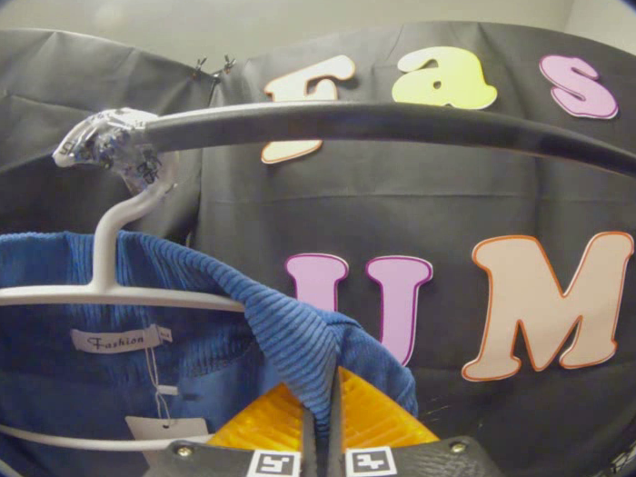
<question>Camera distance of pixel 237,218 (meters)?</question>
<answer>0.723 m</answer>
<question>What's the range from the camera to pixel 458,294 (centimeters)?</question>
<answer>46.8 cm</answer>
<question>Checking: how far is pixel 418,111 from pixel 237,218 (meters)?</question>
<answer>0.674 m</answer>
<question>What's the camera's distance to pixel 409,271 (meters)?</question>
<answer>0.503 m</answer>
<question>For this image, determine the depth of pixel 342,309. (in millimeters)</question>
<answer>575 mm</answer>
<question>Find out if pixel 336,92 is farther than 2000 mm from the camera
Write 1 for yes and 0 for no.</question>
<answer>0</answer>
